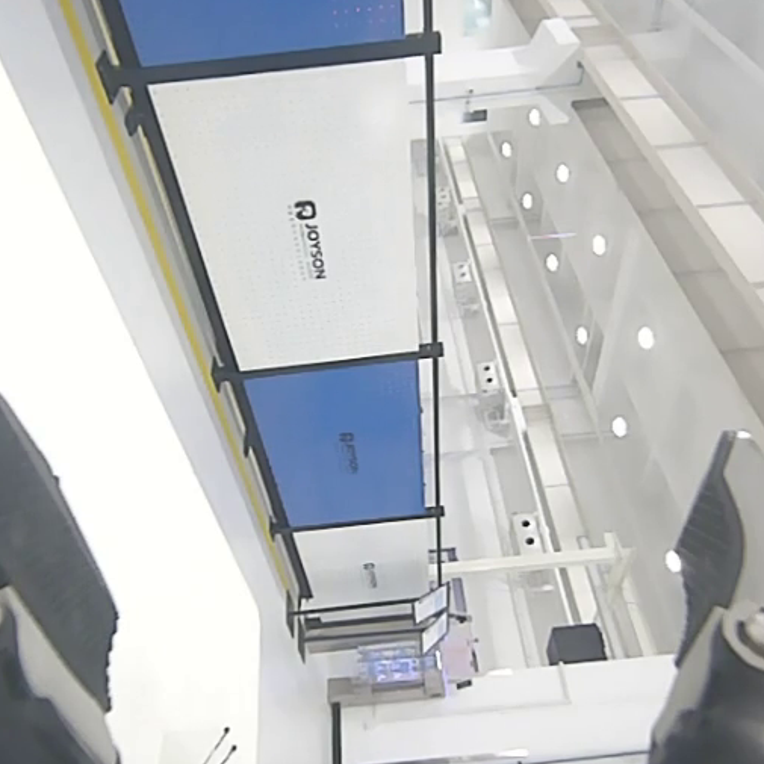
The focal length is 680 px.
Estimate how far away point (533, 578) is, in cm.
557.1
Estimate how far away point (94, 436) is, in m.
0.477
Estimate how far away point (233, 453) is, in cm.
291.3
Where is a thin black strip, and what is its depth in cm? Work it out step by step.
Pixel: (407, 46)
Edges: (118, 78), (440, 42)
Size in the image = √((440 − 118)² + (78 − 42)²) = 324 px
True size ≈ 89.1 cm
Depth = focal length × true size ÷ size in the image = 680 × 89.1 ÷ 324 = 187.0 cm
